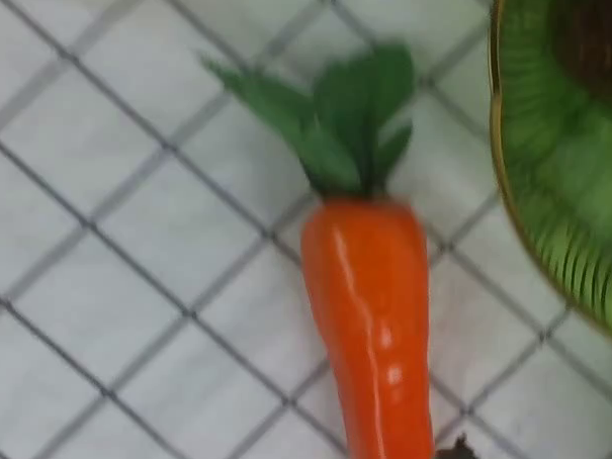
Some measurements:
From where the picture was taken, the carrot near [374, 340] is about twenty-nine centimetres away.
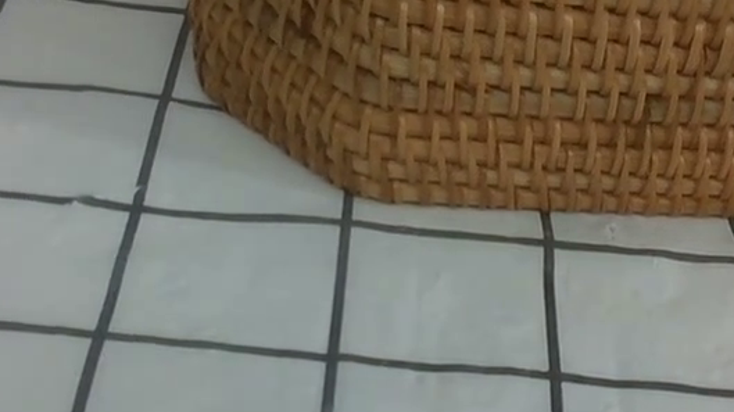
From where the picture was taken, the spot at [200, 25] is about thirty-two centimetres away.
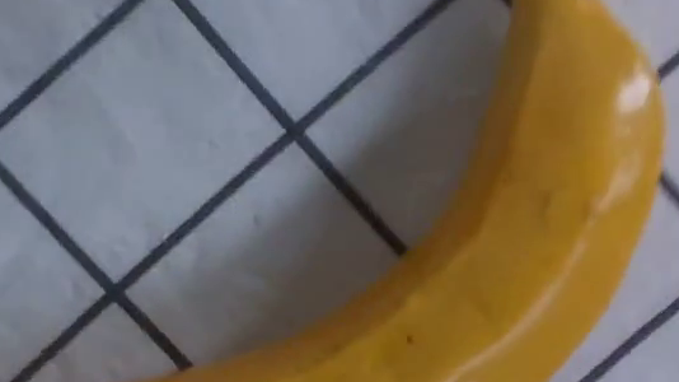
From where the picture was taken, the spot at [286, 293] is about twenty-four centimetres away.
